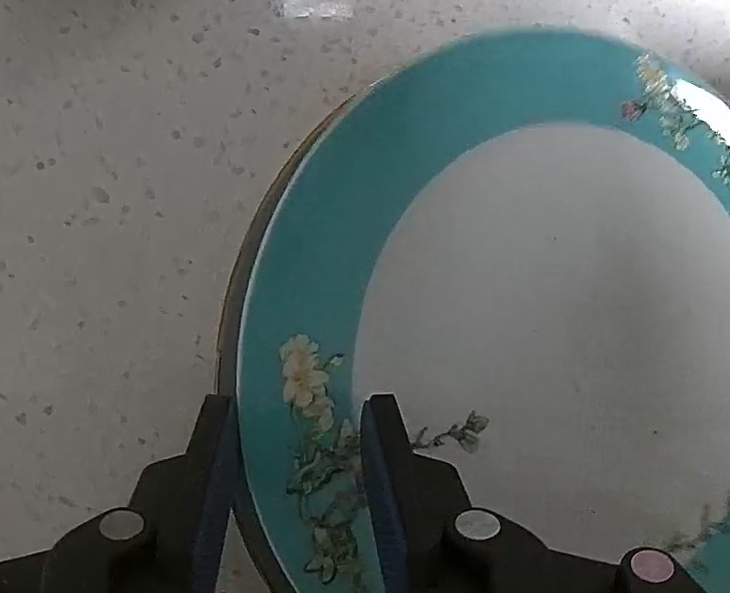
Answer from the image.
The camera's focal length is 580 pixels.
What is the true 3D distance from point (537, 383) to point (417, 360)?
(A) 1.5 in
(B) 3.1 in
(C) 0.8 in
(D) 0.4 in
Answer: A
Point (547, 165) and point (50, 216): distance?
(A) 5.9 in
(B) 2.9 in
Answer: A
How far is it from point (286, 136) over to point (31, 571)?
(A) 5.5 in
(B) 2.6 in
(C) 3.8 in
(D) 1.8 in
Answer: A
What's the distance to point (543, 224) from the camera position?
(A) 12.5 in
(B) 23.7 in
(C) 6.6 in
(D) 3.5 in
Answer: C
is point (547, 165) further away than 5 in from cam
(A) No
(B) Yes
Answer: B
